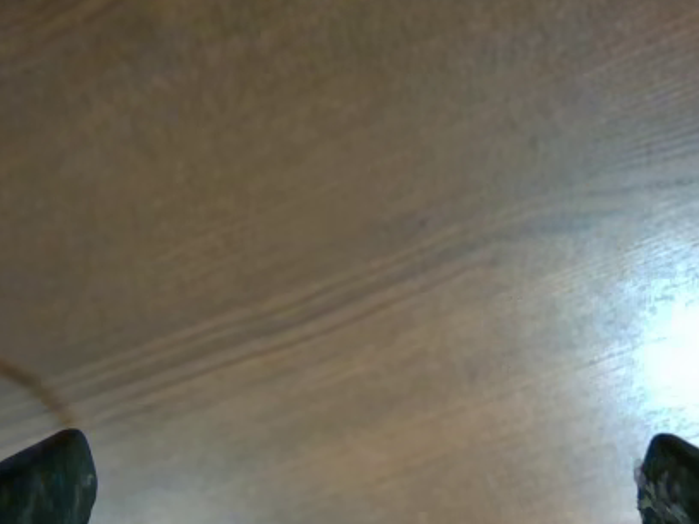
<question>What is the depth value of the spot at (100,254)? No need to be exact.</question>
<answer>The spot at (100,254) sits about 0.28 m away.</answer>
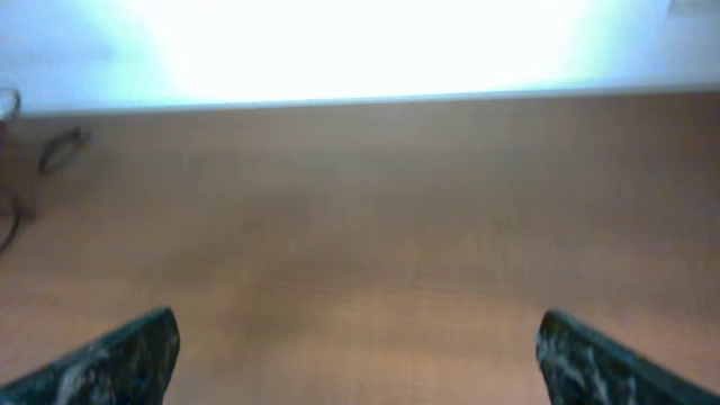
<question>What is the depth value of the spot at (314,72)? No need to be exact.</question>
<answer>The spot at (314,72) sits about 0.70 m away.</answer>
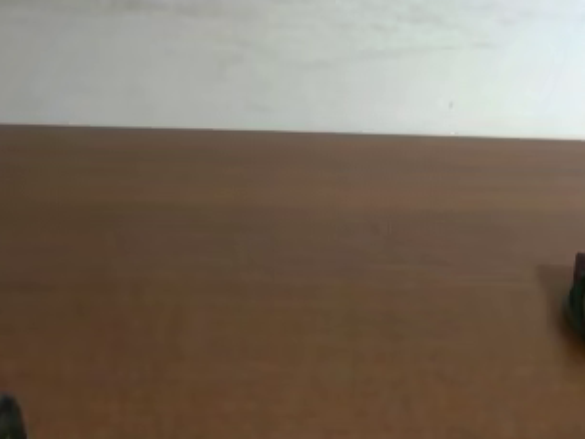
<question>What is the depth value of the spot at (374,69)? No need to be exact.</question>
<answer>The spot at (374,69) sits about 0.59 m away.</answer>
